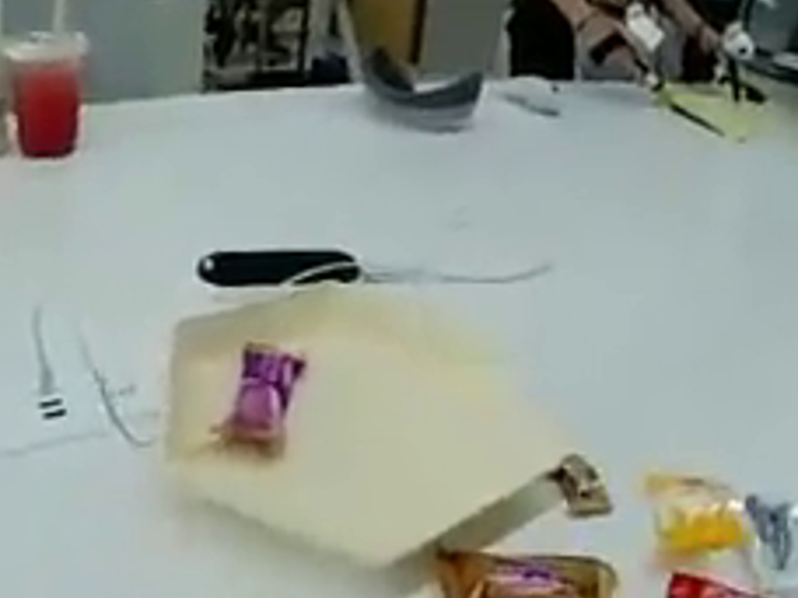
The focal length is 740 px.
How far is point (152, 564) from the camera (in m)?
0.304
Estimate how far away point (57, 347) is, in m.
0.436
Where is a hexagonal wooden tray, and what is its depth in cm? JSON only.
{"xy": [390, 459], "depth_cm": 37.7}
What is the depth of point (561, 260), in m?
0.639
